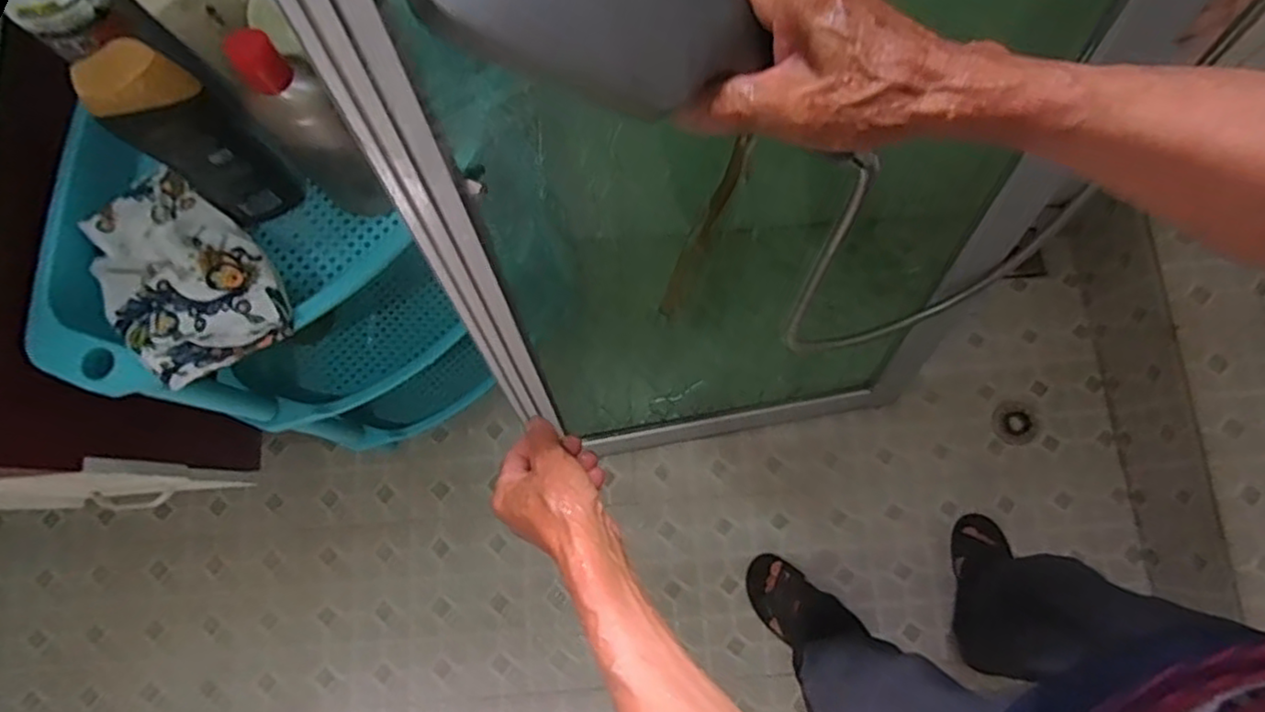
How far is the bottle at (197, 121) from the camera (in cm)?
58.2
